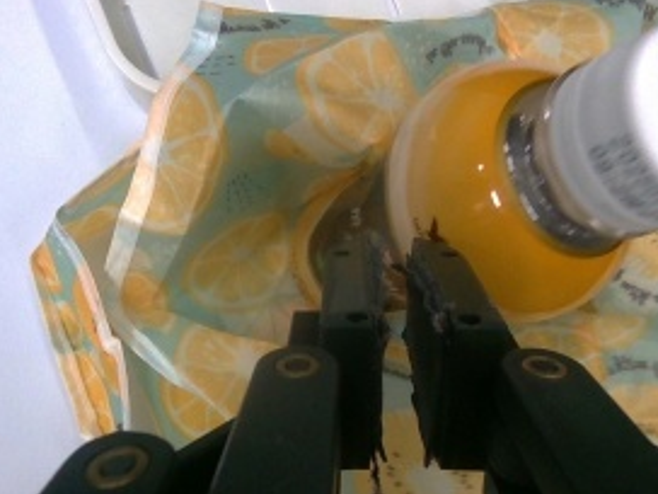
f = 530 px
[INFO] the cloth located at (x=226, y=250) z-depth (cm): 20.0
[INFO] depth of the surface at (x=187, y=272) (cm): 19.2
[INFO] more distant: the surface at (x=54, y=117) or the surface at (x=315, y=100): surface at (x=54, y=117)
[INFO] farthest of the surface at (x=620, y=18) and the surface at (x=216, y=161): surface at (x=620, y=18)
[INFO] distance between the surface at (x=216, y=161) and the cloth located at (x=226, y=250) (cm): 5.3
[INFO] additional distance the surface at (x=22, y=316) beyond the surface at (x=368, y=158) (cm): 4.9
